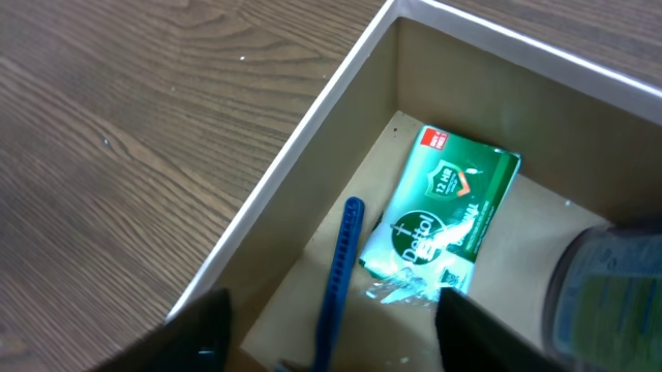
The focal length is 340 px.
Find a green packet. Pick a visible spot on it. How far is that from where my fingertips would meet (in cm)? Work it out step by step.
Where the fingertips would meet: pixel (327, 307), depth ~ 9.5 cm
Green packet: pixel (419, 252), depth ~ 17.1 cm
Forward = object depth - fingertip depth = 17.1 - 9.5 = 7.6 cm
Right of the fingertips ~ 4.7 cm
Down from the fingertips ~ 0.0 cm
Straight-line distance = sqrt(forward**2 + right**2 + down**2) = sqrt(7.6**2 + 4.7**2 + 0.0**2) = 8.9 cm
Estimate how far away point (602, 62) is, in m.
0.207
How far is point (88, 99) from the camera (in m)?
0.275
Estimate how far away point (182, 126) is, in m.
0.252
